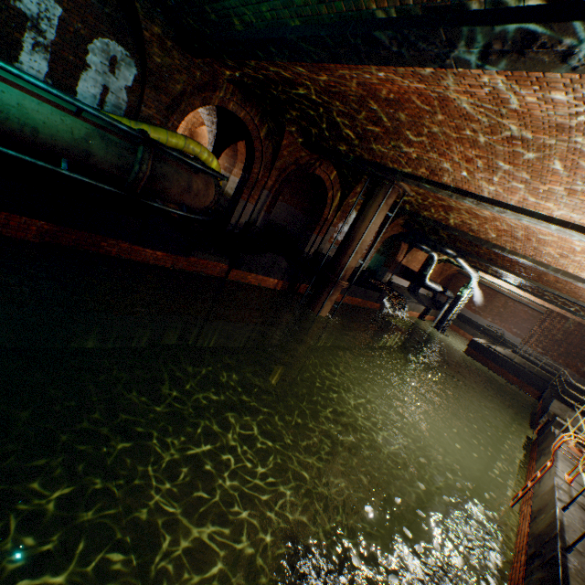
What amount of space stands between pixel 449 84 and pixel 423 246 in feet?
56.5

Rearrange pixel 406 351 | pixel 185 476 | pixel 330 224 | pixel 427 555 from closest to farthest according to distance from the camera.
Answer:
pixel 185 476 < pixel 427 555 < pixel 330 224 < pixel 406 351

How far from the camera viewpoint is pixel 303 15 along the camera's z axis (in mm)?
4000

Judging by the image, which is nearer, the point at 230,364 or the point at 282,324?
the point at 230,364

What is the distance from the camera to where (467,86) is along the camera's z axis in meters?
3.92

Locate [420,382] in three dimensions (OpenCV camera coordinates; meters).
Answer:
(9.90, 6.94, 22.55)

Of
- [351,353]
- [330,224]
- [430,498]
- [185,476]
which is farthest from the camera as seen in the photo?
[351,353]

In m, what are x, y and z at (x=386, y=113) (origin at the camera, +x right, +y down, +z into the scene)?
(2.00, -3.81, 6.23)

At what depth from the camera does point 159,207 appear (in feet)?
19.7

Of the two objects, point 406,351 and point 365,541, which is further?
point 406,351

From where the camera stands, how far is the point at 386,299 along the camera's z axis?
787 inches

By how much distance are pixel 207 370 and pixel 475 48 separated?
1128 cm

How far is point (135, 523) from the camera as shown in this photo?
6.30 m

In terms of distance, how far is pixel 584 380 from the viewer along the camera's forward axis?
19.2 m

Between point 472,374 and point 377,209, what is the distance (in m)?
17.2

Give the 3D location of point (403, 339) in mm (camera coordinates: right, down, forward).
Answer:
(10346, 4386, 27250)

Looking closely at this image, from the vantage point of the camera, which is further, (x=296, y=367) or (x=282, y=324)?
(x=282, y=324)

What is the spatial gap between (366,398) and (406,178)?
12.9 meters

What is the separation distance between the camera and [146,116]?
845 cm

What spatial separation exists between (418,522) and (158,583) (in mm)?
8090

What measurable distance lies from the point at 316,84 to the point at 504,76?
421 centimetres

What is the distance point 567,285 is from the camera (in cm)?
1231

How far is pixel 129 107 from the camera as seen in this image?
326 inches
